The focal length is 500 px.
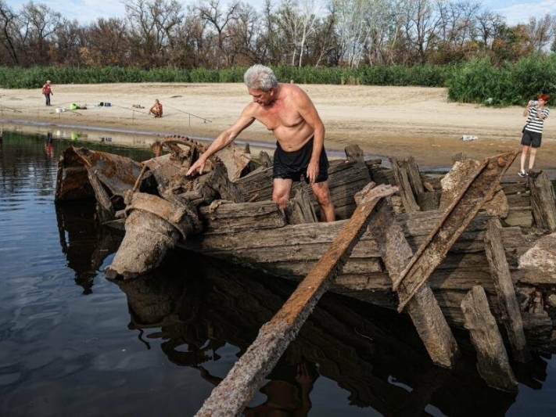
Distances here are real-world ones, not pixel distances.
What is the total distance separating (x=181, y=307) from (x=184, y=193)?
4.81ft

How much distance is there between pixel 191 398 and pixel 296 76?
3443 centimetres

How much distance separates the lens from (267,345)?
2591 mm

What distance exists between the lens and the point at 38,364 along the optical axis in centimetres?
434

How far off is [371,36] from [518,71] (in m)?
41.3

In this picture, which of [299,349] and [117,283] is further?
[117,283]

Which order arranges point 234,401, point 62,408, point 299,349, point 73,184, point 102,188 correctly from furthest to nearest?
point 73,184 → point 102,188 → point 299,349 → point 62,408 → point 234,401

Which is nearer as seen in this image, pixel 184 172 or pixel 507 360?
pixel 507 360

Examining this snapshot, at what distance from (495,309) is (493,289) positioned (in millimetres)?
187

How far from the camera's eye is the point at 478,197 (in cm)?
385

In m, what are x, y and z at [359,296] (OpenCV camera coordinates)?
(0.84, 0.91, 5.21)

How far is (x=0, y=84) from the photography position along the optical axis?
4592 centimetres

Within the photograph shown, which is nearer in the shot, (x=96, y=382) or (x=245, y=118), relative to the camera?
(x=96, y=382)

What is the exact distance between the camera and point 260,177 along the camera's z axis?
745 cm

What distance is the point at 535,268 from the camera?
5.23m

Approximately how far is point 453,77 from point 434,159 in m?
14.1

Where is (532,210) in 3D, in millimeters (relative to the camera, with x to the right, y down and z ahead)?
(3501, 32, 6923)

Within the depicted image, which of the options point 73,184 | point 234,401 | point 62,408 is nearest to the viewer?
point 234,401

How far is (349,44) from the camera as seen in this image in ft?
201

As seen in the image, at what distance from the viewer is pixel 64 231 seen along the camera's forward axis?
28.2 ft

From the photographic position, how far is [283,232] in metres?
5.49

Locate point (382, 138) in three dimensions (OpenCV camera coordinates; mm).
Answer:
(4094, -2750, 19654)

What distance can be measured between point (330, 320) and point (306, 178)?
1750 mm
